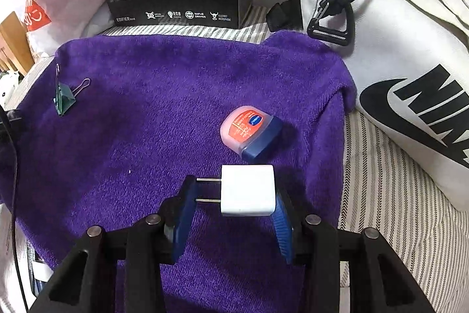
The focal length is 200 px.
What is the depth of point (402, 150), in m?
0.138
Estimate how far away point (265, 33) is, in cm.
22.9
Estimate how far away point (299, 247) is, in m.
0.063
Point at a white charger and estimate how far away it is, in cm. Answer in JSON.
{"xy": [248, 187], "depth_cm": 10.2}
